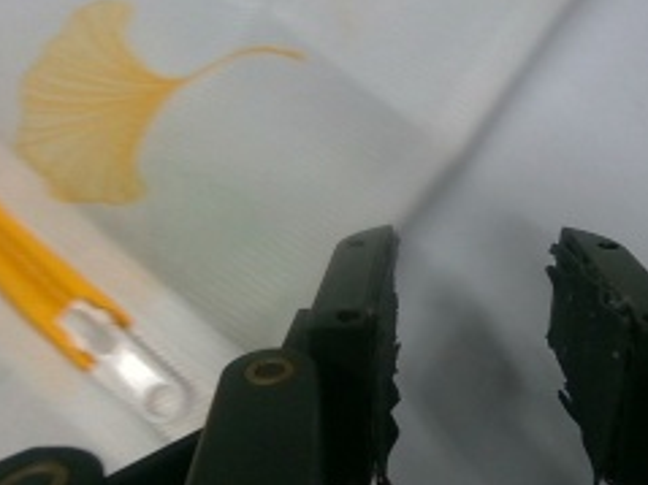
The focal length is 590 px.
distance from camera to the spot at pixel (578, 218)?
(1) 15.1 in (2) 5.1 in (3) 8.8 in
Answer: (2)
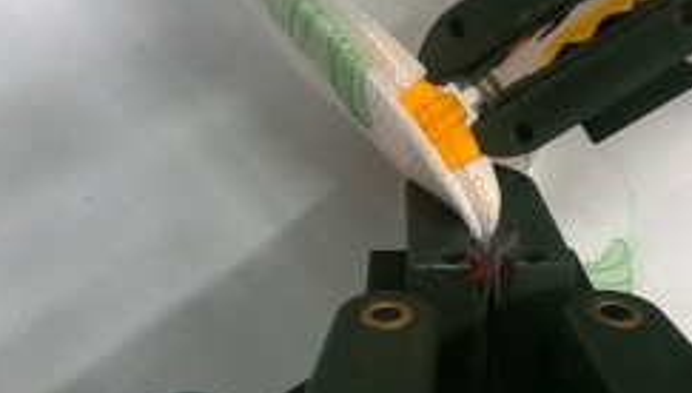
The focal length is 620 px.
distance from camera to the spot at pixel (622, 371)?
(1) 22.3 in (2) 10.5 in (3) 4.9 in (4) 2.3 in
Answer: (4)
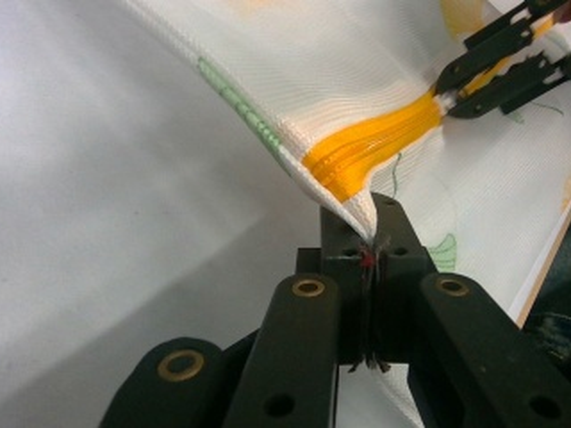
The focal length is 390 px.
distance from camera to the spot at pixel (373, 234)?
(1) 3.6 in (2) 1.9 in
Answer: (1)
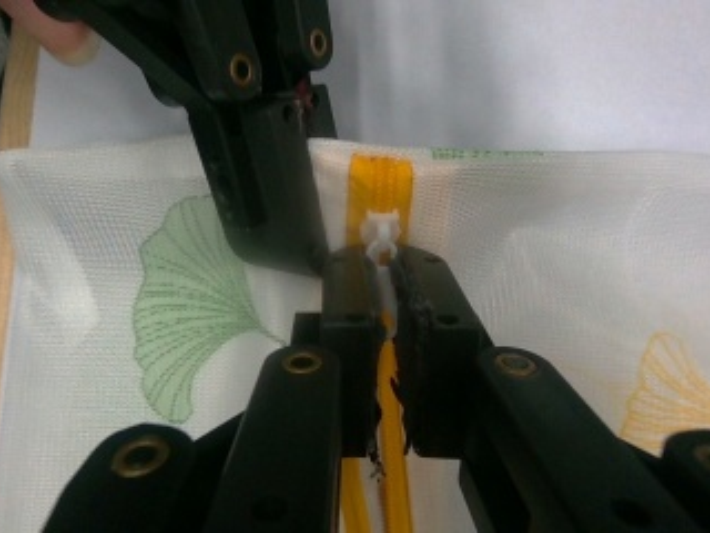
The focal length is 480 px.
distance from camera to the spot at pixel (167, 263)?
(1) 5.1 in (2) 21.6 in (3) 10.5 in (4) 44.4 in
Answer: (1)
